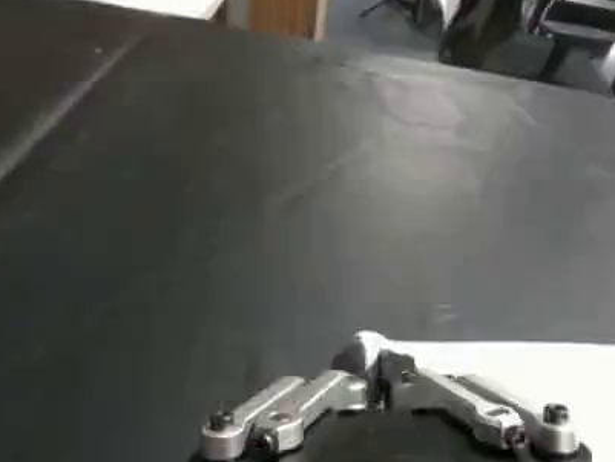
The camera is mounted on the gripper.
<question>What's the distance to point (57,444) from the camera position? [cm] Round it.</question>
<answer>20</answer>
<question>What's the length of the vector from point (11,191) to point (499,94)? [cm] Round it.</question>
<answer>42</answer>
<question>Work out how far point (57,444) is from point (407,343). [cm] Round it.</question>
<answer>15</answer>
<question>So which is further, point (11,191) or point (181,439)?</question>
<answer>point (11,191)</answer>
